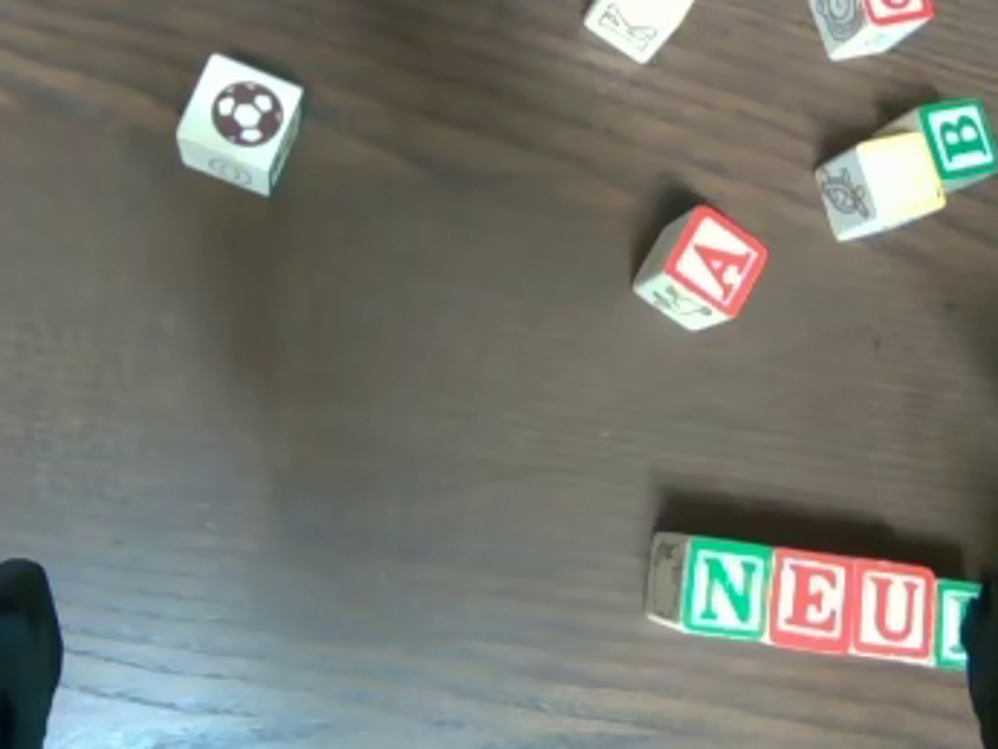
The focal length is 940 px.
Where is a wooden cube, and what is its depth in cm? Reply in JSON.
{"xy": [238, 128], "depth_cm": 28.8}
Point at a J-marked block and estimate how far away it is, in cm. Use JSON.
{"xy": [707, 258], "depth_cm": 31.6}
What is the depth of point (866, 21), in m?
0.357
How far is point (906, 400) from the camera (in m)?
0.359
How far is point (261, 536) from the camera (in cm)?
29.4
